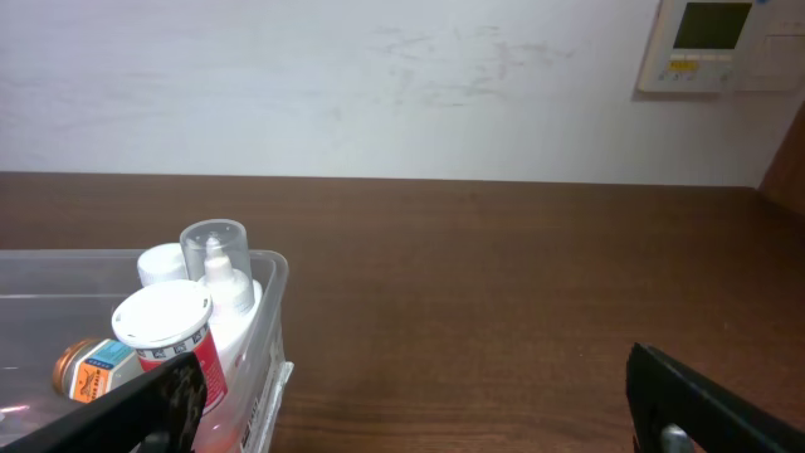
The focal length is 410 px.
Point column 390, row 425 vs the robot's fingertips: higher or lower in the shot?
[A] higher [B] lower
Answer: B
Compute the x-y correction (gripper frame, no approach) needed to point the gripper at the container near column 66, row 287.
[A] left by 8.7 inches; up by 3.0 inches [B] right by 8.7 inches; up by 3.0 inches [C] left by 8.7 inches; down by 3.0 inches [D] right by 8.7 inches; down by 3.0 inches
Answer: C
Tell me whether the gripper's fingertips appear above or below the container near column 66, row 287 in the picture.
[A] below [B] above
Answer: A
